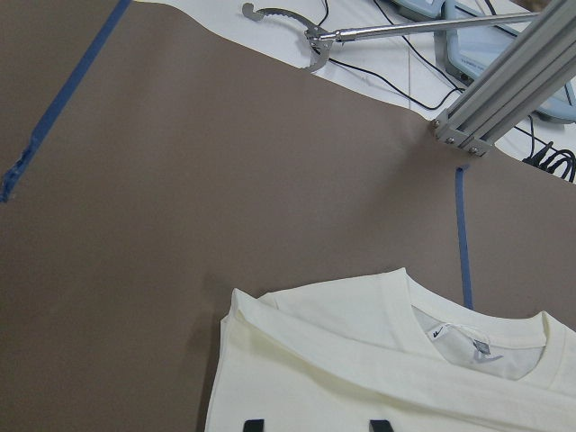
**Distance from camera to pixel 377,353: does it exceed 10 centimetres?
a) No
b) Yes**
b)

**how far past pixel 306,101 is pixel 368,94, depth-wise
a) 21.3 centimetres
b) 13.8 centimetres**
a)

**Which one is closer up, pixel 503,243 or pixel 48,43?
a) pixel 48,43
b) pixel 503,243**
a)

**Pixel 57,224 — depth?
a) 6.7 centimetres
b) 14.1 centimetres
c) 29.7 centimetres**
c)

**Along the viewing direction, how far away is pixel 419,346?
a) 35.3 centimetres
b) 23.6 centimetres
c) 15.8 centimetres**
a)

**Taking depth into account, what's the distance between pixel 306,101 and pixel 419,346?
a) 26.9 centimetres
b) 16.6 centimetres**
a)

